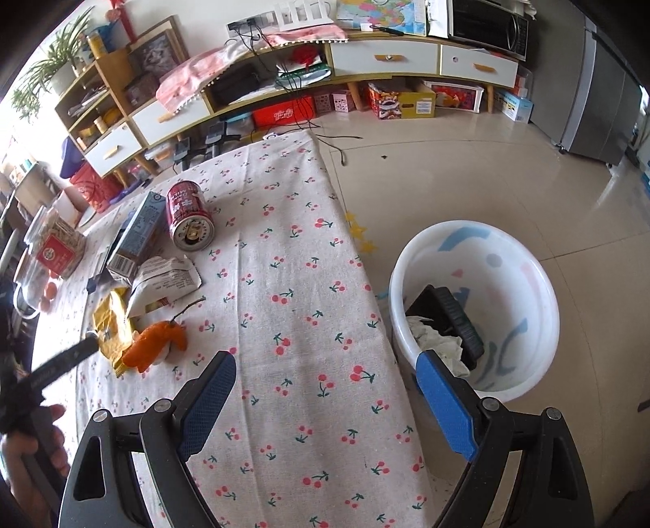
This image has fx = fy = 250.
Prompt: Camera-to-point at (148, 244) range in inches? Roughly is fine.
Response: About 10 inches.

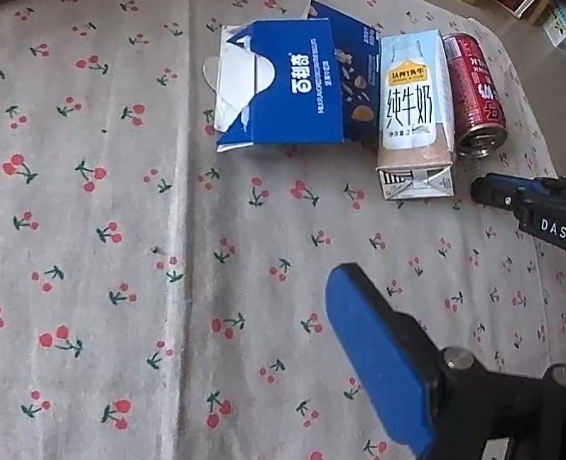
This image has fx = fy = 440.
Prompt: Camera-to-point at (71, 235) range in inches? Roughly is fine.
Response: About 7 inches.

